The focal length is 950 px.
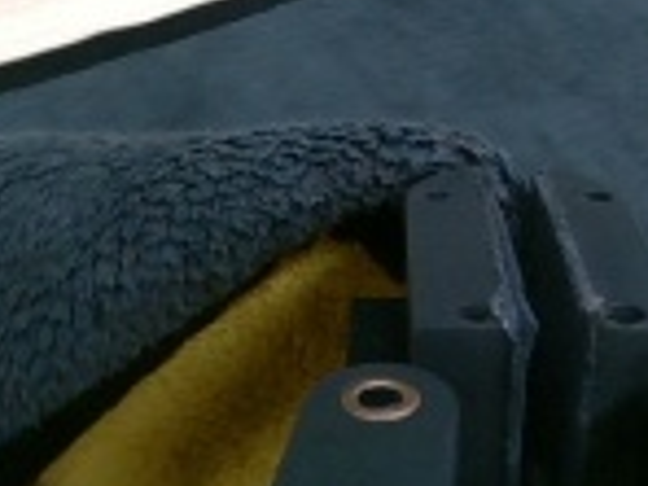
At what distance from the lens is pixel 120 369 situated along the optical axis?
0.438 feet

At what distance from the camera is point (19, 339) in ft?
0.445

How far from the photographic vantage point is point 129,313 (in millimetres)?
130

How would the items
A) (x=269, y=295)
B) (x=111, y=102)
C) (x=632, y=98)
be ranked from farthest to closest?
(x=632, y=98) → (x=111, y=102) → (x=269, y=295)

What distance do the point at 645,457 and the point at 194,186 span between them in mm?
74

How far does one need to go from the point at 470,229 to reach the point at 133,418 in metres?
0.069

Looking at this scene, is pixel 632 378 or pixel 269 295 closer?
pixel 632 378

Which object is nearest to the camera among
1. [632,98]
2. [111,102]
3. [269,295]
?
[269,295]

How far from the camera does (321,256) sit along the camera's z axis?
136 millimetres

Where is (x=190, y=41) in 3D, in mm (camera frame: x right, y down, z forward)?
(-34, -53, 250)

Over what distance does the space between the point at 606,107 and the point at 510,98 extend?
0.104ft

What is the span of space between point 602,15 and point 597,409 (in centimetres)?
24.7

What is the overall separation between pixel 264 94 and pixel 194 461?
0.403ft

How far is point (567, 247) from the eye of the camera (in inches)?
3.49

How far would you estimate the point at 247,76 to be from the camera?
24.7 cm

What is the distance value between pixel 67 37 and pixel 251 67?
46 mm

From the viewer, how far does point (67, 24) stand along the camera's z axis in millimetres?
247

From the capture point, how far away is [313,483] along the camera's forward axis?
0.063 m

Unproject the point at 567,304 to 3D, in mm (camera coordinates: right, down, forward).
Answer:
(22, 5, 83)

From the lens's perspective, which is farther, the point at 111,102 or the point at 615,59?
the point at 615,59

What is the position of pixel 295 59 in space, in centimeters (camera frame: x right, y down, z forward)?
(-0.7, -4.9, 25.5)

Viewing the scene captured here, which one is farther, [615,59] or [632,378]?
[615,59]

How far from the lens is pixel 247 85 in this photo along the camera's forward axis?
0.245 metres
